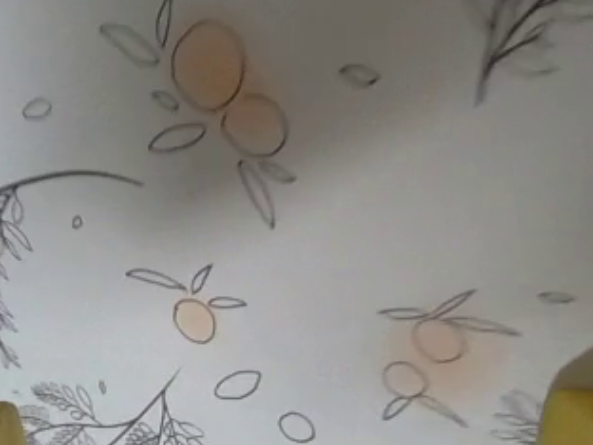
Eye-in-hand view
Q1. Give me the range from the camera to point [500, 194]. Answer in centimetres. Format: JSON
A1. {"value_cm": 8.5}

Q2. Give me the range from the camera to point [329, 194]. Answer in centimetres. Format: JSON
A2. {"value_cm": 9.6}

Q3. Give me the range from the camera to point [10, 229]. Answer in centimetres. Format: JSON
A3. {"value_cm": 13.2}

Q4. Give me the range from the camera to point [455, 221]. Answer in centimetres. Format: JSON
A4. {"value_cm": 8.9}

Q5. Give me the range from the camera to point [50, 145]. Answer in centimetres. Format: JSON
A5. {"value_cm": 11.7}

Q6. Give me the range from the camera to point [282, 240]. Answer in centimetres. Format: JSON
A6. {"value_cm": 10.3}

